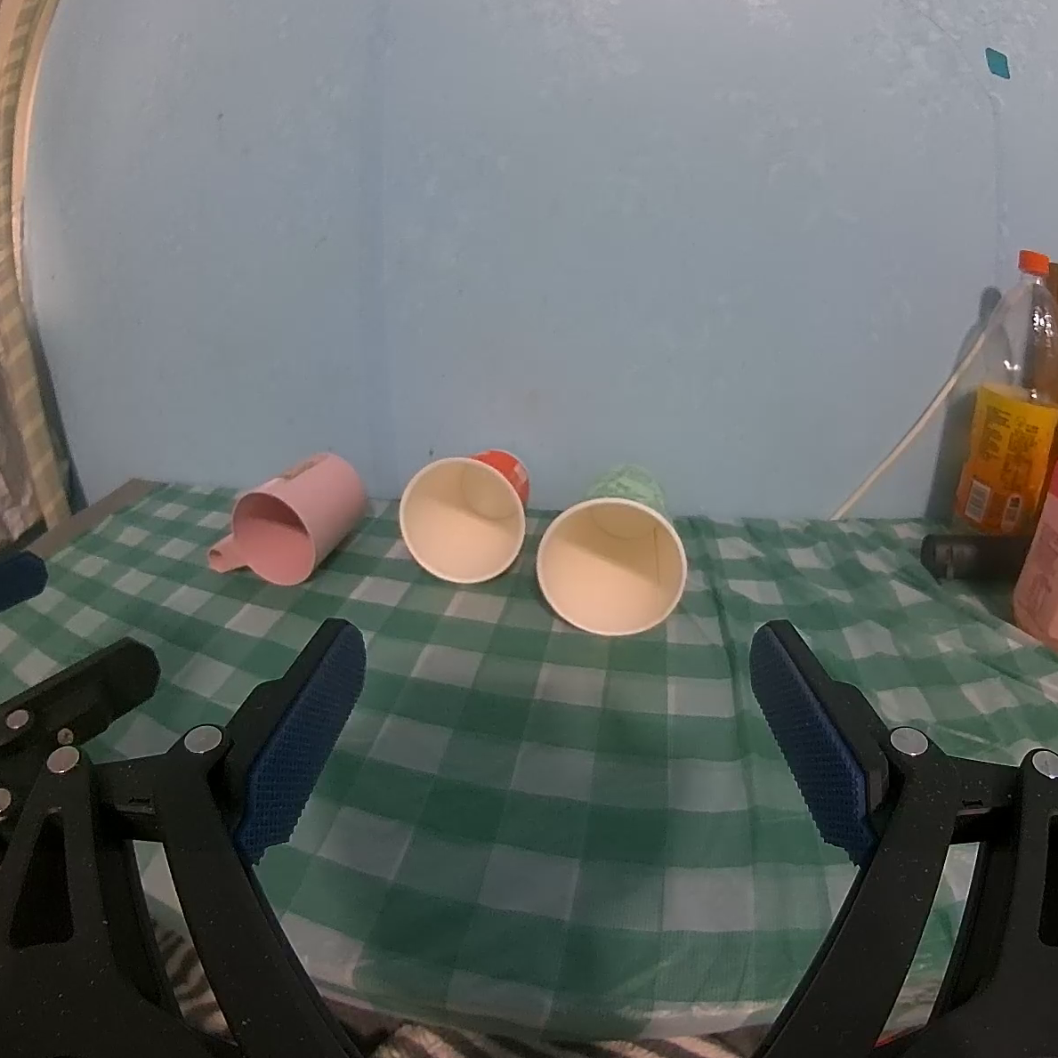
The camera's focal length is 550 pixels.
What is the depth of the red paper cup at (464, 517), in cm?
37.8
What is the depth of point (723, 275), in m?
0.394
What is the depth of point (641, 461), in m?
0.458
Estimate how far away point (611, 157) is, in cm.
36.6
